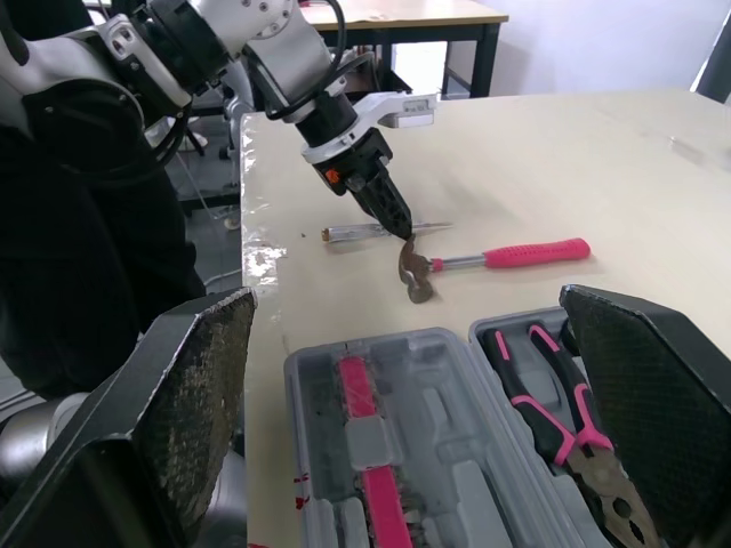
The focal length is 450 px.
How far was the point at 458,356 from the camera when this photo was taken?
0.30 metres

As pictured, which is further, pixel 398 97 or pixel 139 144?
pixel 398 97

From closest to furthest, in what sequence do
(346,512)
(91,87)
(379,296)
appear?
(346,512) < (91,87) < (379,296)

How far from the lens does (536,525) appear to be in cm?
21.8

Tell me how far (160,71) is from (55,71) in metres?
0.06

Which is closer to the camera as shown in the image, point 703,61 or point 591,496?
point 591,496

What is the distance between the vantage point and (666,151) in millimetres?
632

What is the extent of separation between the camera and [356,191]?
0.40m

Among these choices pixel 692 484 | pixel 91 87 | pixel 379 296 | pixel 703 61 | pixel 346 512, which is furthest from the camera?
pixel 703 61

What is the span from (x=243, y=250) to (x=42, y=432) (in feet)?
0.69

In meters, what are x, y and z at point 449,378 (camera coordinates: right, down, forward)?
(0.052, 0.071, 0.292)

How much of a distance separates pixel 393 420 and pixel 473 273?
168 mm

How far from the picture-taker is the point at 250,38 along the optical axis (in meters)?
0.31

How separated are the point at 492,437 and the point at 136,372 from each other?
23.2cm

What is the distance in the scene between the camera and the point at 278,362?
32.0 cm

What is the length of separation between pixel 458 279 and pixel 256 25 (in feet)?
0.80

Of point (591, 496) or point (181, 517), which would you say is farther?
point (591, 496)

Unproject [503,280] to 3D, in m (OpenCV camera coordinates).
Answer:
(0.115, 0.010, 0.385)

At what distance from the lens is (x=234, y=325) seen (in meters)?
0.09

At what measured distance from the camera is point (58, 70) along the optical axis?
26.5cm

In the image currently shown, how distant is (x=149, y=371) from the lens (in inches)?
2.45

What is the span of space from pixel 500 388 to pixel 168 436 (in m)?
0.25

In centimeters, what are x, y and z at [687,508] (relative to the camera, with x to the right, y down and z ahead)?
(4.6, 3.5, 6.4)
